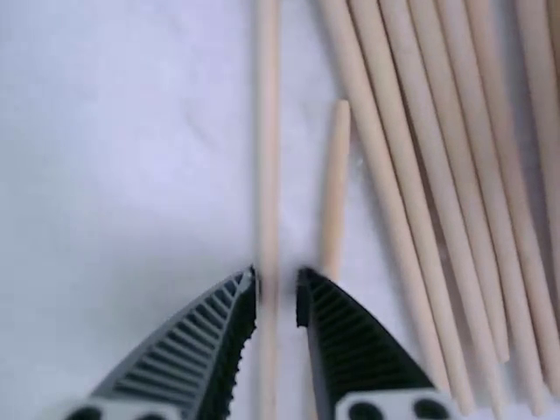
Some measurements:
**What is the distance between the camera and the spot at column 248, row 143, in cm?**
Approximately 12 cm.

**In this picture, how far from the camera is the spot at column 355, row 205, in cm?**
13 cm.

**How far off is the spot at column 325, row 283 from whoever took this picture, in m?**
About 0.12 m from the camera.

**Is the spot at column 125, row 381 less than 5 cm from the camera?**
Nope.

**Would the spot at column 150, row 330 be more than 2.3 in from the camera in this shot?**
Yep.

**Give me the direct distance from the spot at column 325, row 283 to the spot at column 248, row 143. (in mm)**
The distance is about 49 mm.

